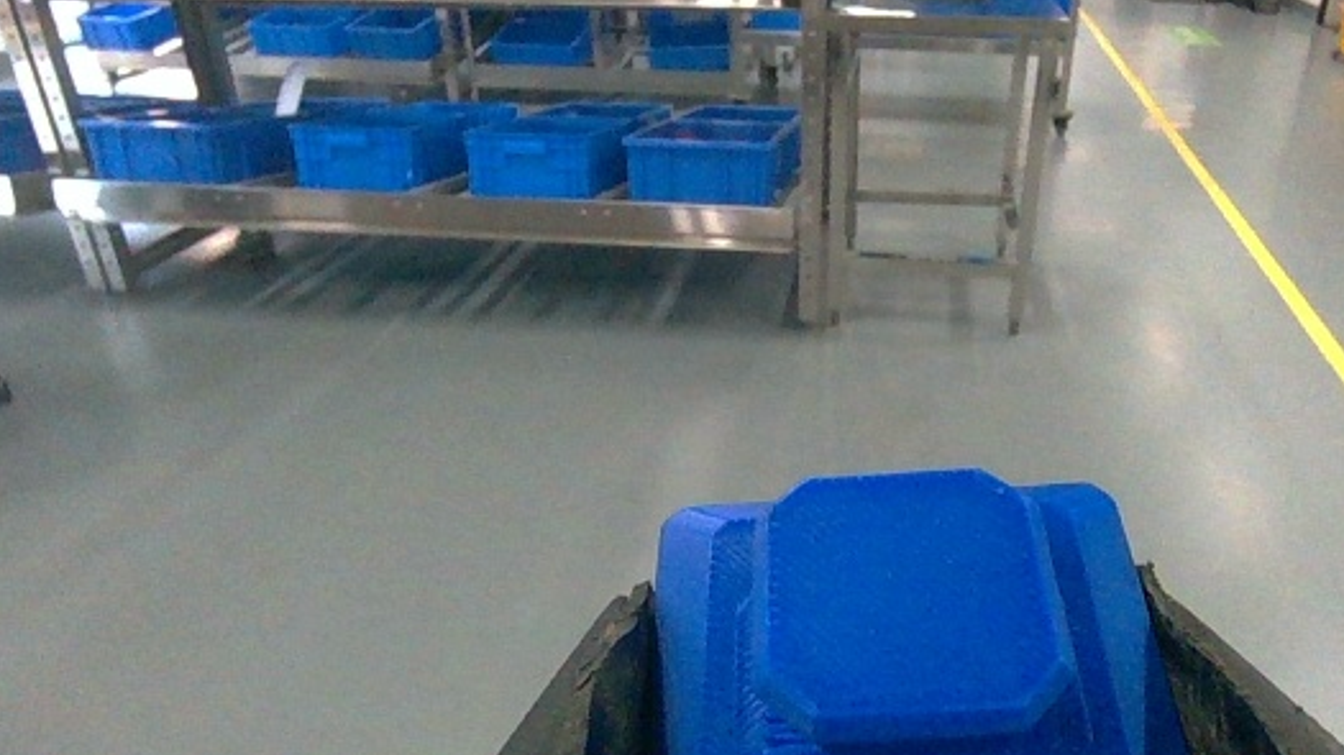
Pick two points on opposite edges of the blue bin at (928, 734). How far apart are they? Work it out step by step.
Physical size ≈ 3.7 cm
Endpoints: (666, 734), (1181, 734)
Size in the image = 1181 − 666 = 515 px
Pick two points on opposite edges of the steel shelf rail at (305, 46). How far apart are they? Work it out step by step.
Physical size ≈ 191.3 cm
Endpoints: (8, 46), (838, 46)
Size in the image = 838 − 8 = 830 px
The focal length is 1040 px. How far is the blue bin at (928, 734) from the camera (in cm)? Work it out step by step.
Depth = focal length × physical size ÷ size in the image = 1040 × 3.7 ÷ 515 = 7.5 cm
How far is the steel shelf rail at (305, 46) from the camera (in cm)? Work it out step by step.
Depth = focal length × physical size ÷ size in the image = 1040 × 191.3 ÷ 830 = 239.7 cm
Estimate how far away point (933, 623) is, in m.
0.08
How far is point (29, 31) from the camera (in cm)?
239.2
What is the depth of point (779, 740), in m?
0.07
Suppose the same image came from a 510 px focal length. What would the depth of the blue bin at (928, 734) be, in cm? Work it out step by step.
Depth = focal length × physical size ÷ size in the image = 510 × 3.7 ÷ 515 = 3.7 cm
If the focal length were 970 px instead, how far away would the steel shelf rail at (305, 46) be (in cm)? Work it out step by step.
Depth = focal length × physical size ÷ size in the image = 970 × 191.3 ÷ 830 = 223.6 cm
